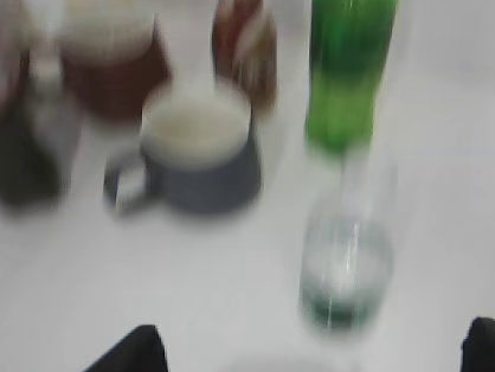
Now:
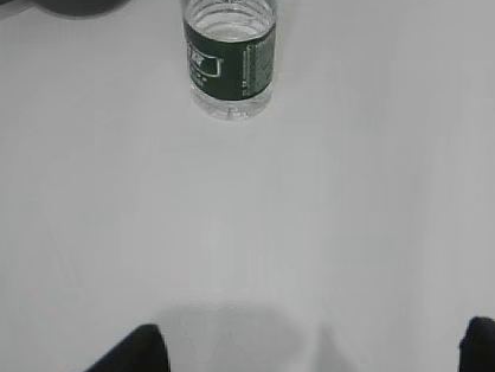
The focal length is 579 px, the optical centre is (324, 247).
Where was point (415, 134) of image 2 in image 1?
out of view
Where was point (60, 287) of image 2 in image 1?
out of view
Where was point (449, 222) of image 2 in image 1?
out of view
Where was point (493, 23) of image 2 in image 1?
out of view
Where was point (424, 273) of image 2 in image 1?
out of view
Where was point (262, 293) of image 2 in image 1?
out of view
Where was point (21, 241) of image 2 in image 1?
out of view
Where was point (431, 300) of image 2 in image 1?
out of view
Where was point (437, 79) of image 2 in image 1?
out of view
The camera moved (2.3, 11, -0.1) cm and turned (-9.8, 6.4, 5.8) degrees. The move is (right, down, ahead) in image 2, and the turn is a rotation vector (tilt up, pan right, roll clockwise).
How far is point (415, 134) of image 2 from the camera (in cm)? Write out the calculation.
In image 1: out of view, so can't triangulate
Depth ≈ 42.3 cm
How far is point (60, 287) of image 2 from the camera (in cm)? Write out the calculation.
In image 1: out of view, so can't triangulate
Depth ≈ 34.8 cm
